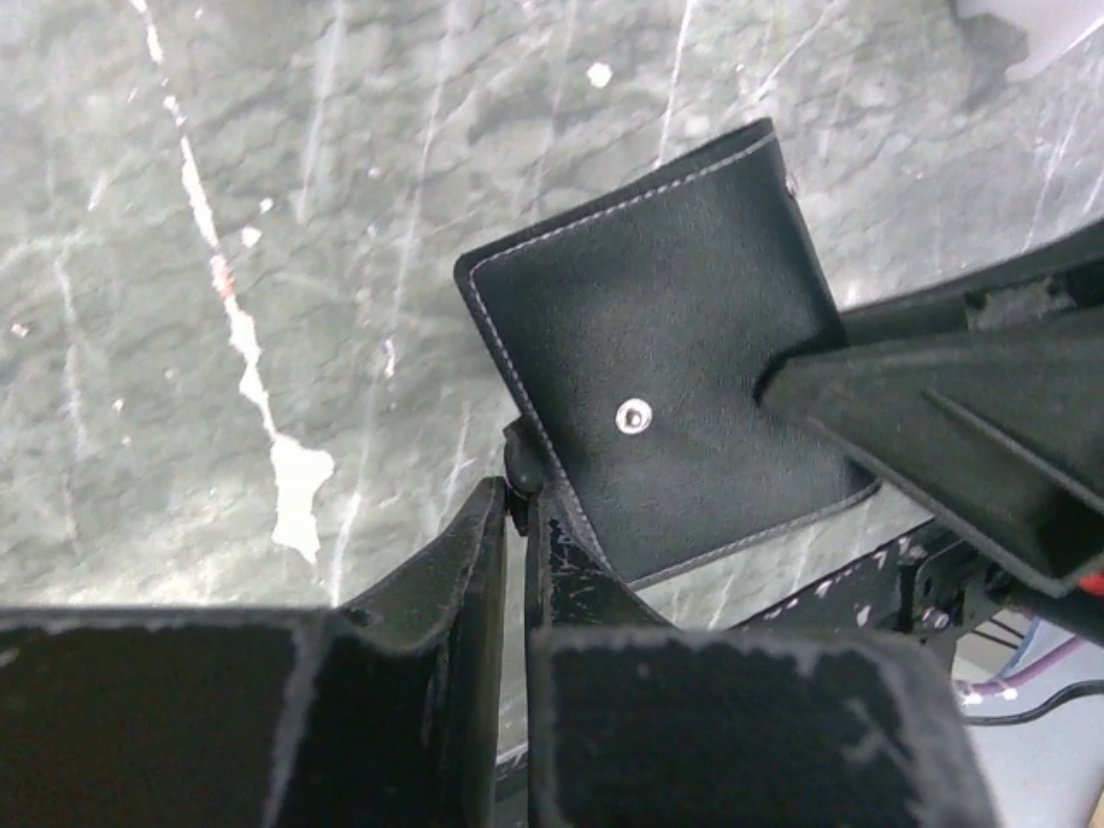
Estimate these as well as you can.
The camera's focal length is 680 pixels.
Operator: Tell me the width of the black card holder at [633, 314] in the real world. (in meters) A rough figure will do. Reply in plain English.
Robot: The black card holder at [633, 314] is roughly 0.08 m across.
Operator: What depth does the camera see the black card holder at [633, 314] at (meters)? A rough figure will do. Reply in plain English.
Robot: Looking through the camera, the black card holder at [633, 314] is about 0.16 m away.
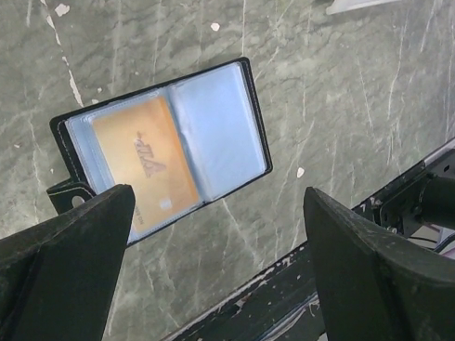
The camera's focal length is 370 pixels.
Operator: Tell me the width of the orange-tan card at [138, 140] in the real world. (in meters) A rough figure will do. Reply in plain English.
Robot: The orange-tan card at [138, 140] is roughly 0.05 m across.
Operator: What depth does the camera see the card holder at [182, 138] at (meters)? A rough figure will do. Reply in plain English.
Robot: Looking through the camera, the card holder at [182, 138] is about 0.27 m away.
